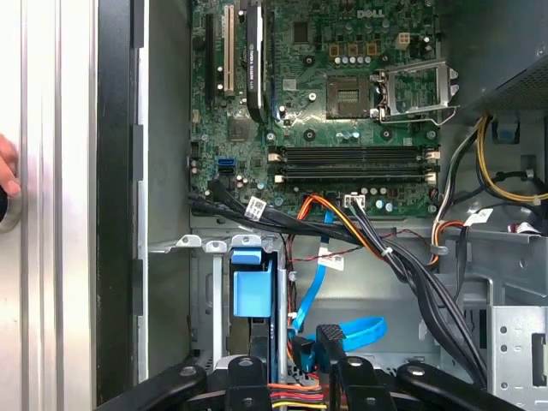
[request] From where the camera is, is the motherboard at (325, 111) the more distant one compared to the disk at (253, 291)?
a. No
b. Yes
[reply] b.
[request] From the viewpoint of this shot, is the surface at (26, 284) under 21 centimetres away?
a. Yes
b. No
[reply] b.
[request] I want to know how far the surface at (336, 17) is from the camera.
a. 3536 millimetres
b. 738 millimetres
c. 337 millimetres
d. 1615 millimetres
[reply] c.
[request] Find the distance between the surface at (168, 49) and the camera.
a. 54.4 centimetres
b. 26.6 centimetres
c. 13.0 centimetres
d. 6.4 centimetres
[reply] b.
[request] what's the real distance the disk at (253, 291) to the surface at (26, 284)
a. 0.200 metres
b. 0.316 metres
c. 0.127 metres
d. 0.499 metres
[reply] b.
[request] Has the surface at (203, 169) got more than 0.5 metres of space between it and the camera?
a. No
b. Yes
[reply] a.
